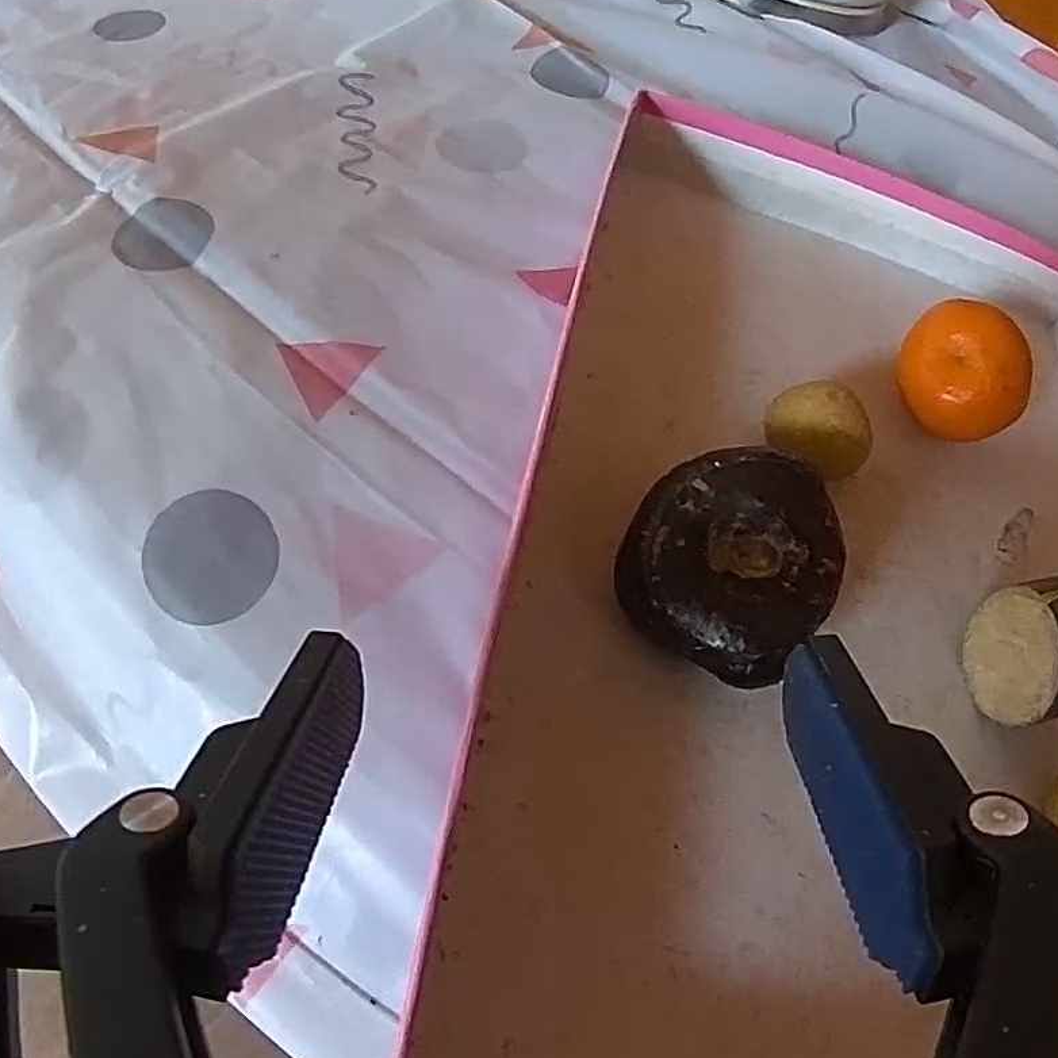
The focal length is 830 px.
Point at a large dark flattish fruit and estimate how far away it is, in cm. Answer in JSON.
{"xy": [729, 562], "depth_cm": 16.1}
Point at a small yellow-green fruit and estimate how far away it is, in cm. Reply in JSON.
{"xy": [813, 421], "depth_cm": 19.6}
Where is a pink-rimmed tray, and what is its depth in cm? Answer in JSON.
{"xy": [655, 1032], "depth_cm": 12.5}
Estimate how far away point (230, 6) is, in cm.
29.3
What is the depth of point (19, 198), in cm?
20.5
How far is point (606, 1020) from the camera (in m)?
0.125
